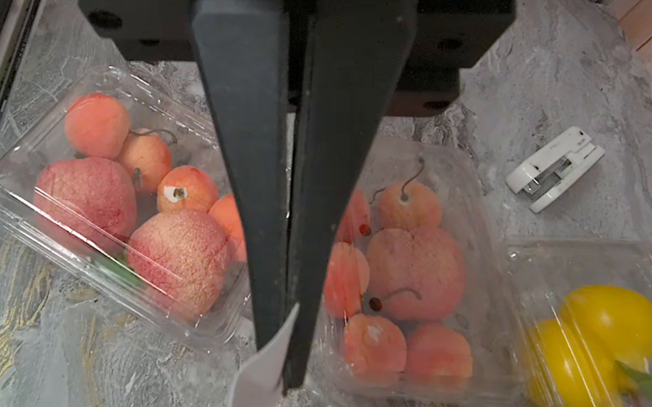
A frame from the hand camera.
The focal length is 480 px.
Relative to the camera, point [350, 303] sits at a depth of 329 mm.
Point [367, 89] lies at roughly 104 mm from the camera.
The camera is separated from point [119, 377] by 284 mm.
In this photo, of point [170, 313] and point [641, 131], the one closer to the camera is point [170, 313].
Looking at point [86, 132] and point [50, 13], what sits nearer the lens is point [86, 132].
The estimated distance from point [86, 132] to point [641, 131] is 585 mm.
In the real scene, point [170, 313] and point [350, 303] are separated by 124 mm, point to point.
